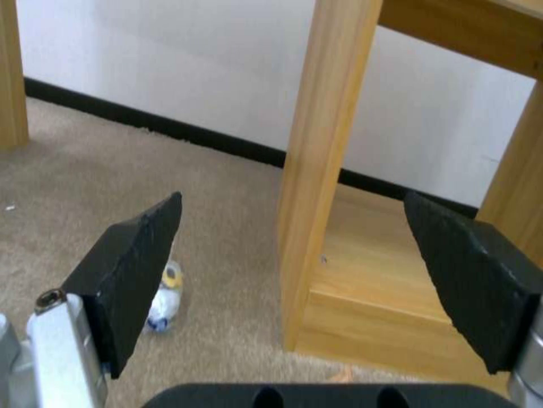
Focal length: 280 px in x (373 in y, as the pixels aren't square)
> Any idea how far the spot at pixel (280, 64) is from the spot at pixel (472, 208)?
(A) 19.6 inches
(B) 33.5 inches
B
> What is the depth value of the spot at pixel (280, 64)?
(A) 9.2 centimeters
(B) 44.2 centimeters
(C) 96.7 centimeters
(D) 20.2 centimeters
C
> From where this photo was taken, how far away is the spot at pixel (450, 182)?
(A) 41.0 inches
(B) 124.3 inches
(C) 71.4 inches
A
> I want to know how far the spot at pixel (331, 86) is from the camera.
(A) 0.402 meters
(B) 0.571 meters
A
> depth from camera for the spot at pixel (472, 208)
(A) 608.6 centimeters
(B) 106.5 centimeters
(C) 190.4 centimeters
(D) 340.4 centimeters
B
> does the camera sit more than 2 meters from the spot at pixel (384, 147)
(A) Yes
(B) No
B
